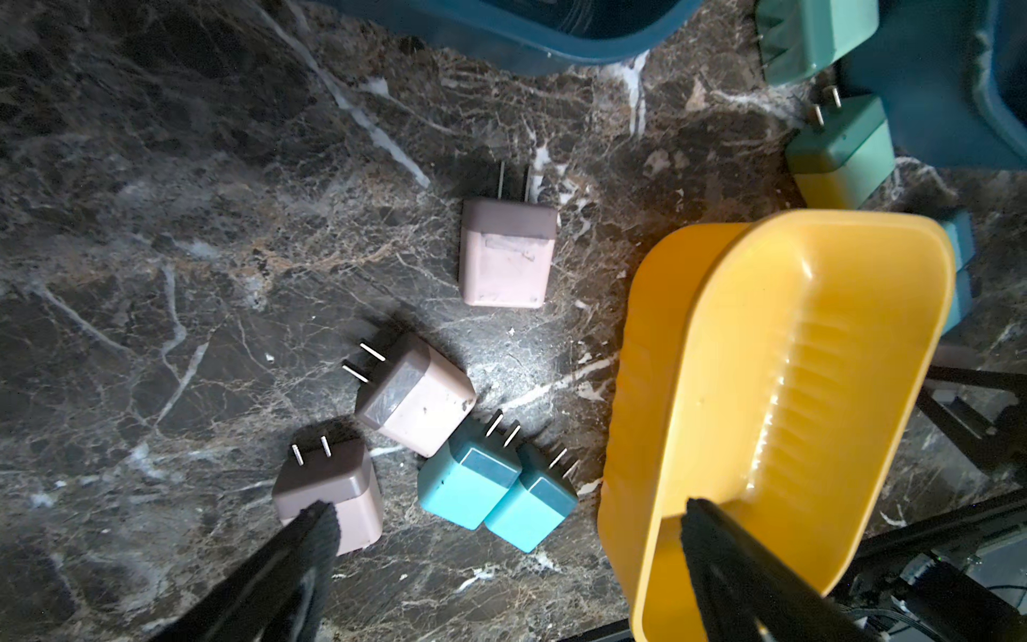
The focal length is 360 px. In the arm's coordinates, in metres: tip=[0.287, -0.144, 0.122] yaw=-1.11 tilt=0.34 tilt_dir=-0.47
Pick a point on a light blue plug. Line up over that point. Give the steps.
Light blue plug: at (539, 500)
Spot straight below the gripper: (458, 376)
Gap right in the picture ≈ 0.042 m
Gap up in the picture ≈ -0.075 m
Picture right, in the arm's axes = (cos(yaw), sin(yaw)) = (cos(-1.11), sin(-1.11)) = (0.445, -0.896)
Picture up, in the arm's axes = (-sin(yaw), cos(yaw)) = (0.896, 0.445)
Move = gap right × picture right + gap up × picture up = 0.042 × (0.445, -0.896) + (-0.075) × (0.896, 0.445) = (-0.049, -0.071) m
Target = tip + move = (0.287, -0.144) + (-0.049, -0.071) = (0.238, -0.215) m
Length of the move = √((-0.049)² + (-0.071)²) = 0.086 m
Lined up before the move (within 0.02 m)? 0.086 ≥ 0.02, so no
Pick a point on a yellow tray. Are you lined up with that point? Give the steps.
Yellow tray: at (786, 317)
Spot straight below the gripper: (458, 376)
Gap right in the picture ≈ 0.229 m
Gap up in the picture ≈ 0.006 m
Picture right, in the arm's axes = (cos(yaw), sin(yaw)) = (cos(-1.11), sin(-1.11)) = (0.445, -0.896)
Picture up, in the arm's axes = (-sin(yaw), cos(yaw)) = (0.896, 0.445)
Move = gap right × picture right + gap up × picture up = 0.229 × (0.445, -0.896) + 0.006 × (0.896, 0.445) = (0.107, -0.203) m
Target = tip + move = (0.287, -0.144) + (0.107, -0.203) = (0.394, -0.347) m
Length of the move = √(0.107² + (-0.203)²) = 0.229 m
Lined up (within 0.02 m)? 0.229 ≥ 0.02, so no
